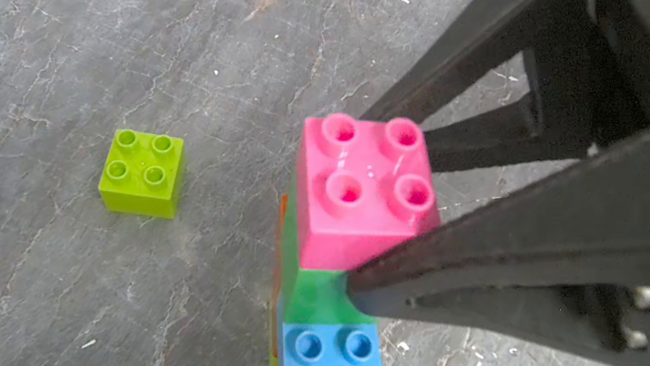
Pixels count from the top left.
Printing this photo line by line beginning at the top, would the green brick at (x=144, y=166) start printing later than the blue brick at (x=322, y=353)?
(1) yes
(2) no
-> 2
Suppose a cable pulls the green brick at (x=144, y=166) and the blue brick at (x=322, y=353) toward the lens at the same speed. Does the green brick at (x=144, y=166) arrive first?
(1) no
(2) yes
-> 1
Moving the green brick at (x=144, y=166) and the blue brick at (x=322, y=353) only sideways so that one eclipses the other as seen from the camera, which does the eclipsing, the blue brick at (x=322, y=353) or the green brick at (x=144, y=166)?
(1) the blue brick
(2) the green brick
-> 1
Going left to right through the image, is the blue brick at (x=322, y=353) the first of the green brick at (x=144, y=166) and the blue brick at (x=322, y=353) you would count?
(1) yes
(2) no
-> 2
